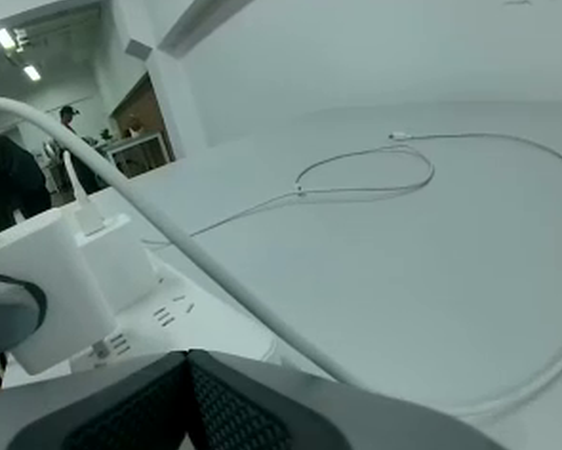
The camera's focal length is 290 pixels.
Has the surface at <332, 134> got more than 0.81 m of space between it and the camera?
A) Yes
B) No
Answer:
B) No
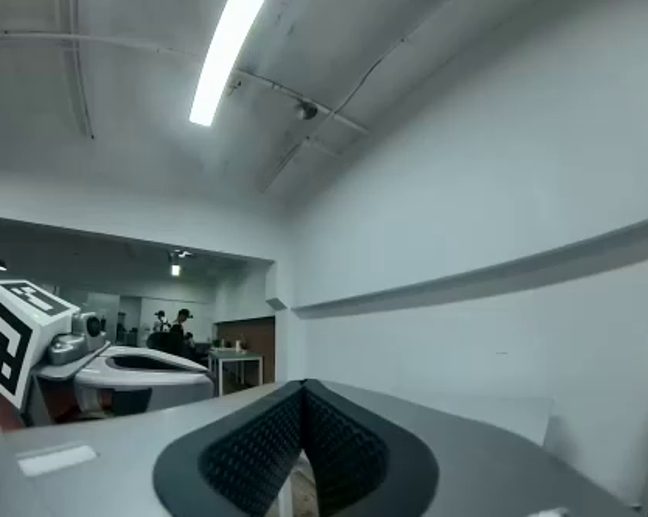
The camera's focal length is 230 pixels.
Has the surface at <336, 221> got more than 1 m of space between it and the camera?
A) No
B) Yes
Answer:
B) Yes
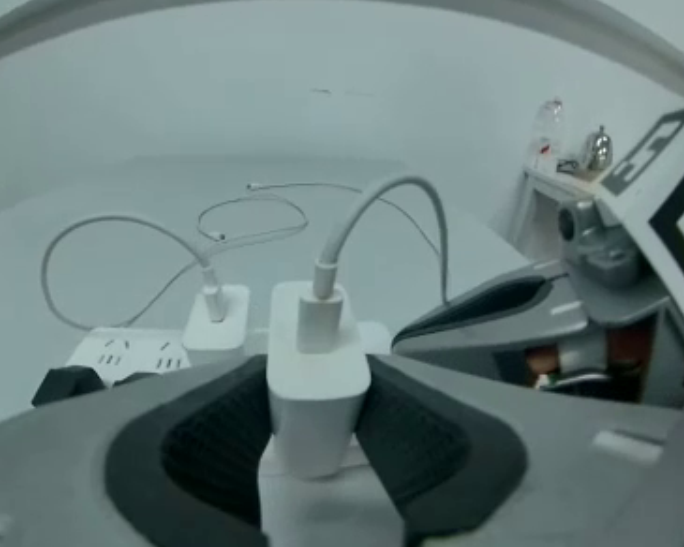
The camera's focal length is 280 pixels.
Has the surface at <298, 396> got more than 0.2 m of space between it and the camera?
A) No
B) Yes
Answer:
A) No
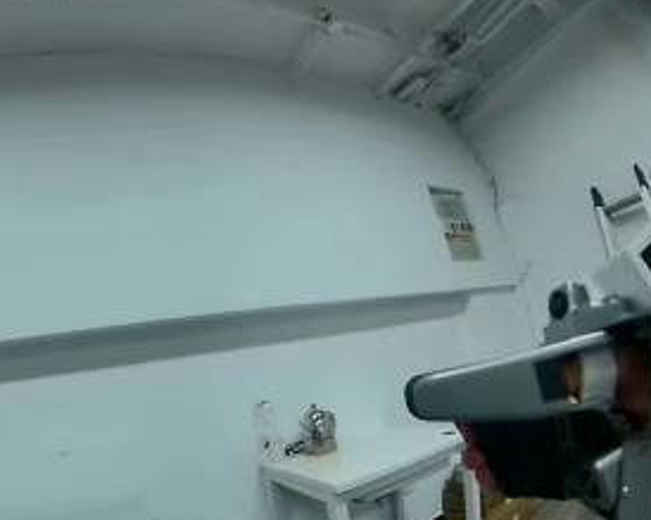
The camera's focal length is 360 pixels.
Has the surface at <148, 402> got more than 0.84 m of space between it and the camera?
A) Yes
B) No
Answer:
A) Yes
